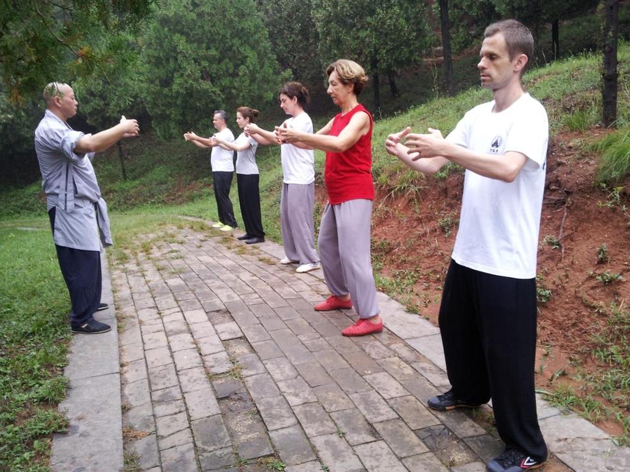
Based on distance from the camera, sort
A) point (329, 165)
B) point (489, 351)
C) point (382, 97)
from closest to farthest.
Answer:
1. point (489, 351)
2. point (329, 165)
3. point (382, 97)

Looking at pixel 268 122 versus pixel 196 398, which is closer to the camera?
pixel 196 398

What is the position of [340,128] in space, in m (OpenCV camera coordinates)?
(0.20, -0.83, 4.41)

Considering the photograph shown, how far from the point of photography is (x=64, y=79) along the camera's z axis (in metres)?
3.15

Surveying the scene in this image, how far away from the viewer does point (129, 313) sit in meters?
5.32

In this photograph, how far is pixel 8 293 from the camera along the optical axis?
6293mm

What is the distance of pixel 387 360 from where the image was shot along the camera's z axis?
4012 mm

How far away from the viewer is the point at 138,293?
6007 mm

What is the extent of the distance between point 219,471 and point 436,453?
110 cm

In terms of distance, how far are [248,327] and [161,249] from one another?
419 centimetres

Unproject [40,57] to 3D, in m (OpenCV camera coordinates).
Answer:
(-1.44, -0.94, 2.99)

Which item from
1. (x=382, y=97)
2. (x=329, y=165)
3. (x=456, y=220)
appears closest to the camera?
(x=329, y=165)

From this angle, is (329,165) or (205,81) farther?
(205,81)

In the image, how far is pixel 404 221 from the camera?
7.21 metres

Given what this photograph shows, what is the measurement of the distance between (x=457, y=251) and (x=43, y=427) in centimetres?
249

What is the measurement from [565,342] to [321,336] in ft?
5.96

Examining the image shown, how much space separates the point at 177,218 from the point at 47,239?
111 inches

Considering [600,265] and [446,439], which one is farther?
[600,265]

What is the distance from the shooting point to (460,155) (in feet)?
8.39

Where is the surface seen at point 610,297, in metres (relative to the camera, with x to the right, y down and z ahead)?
(2.26, 0.47, 4.34)

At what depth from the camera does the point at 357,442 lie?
3.02 meters

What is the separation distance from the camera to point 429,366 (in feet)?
12.8

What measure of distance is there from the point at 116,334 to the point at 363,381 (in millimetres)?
2200
